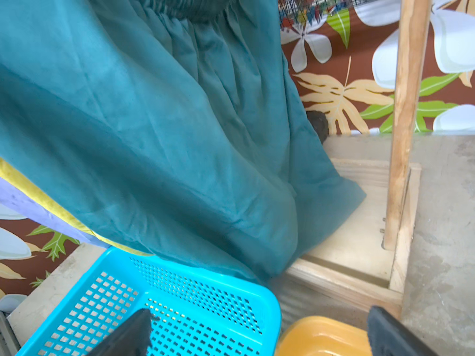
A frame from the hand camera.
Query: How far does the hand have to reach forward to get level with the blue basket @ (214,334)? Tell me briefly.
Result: Approximately 15.1 cm.
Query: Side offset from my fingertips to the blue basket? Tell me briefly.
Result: About 6.9 cm left, I think.
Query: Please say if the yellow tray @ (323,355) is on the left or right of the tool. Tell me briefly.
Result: Confirmed: right.
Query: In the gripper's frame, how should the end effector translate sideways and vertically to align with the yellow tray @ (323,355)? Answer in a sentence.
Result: The gripper should go 8.0 cm right and 20.1 cm down.
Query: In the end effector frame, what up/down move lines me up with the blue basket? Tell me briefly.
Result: 24.5 cm down relative to the gripper axis.
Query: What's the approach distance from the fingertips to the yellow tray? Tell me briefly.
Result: 10.0 cm in the pointing direction.
